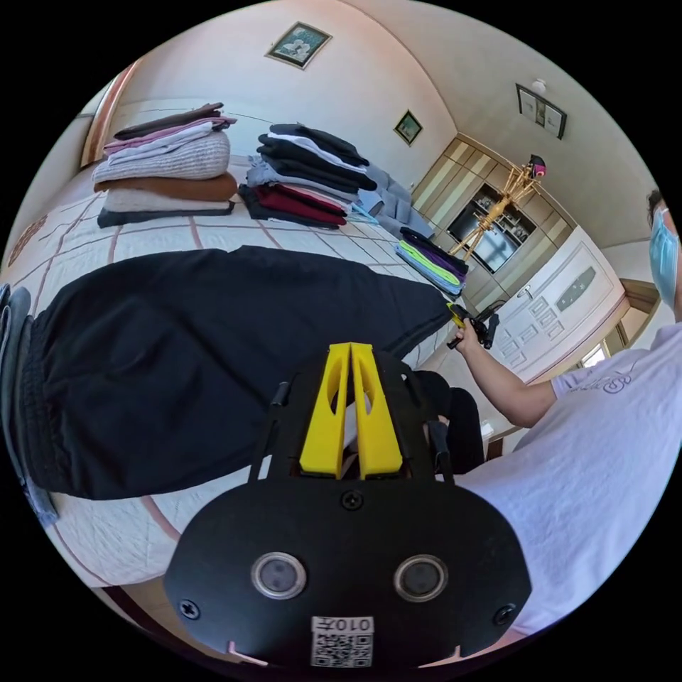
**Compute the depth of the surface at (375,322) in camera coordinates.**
The camera is 51.0 centimeters from the surface at (375,322).

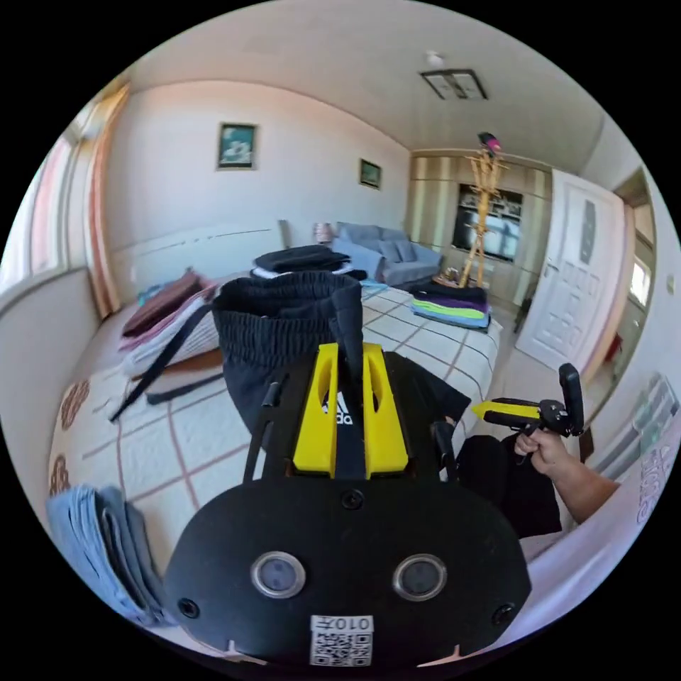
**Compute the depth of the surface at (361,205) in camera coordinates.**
The camera is 331.6 centimeters from the surface at (361,205).

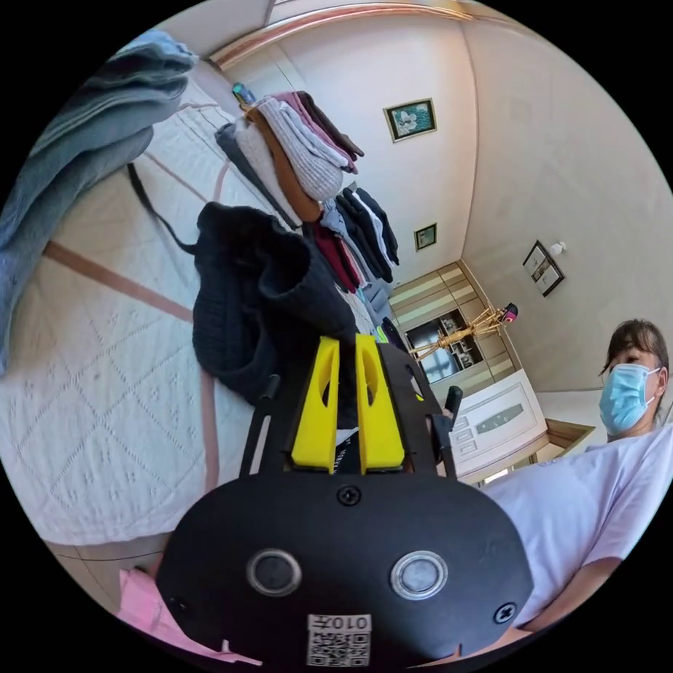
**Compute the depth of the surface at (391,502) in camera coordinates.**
The camera is 4.3 centimeters from the surface at (391,502).

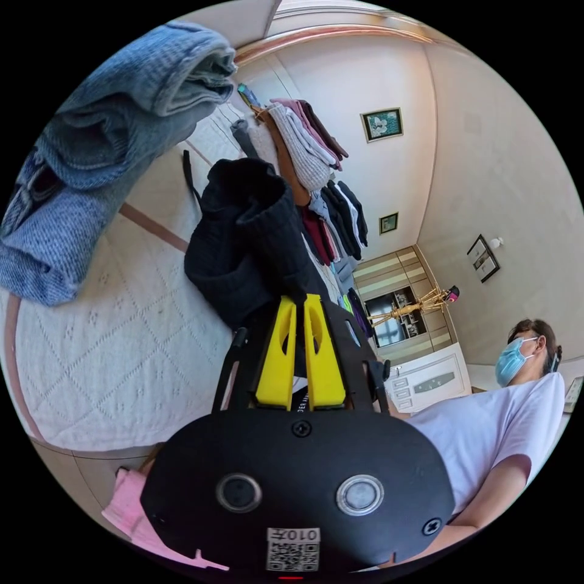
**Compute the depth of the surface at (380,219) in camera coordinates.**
The camera is 371.7 centimeters from the surface at (380,219).

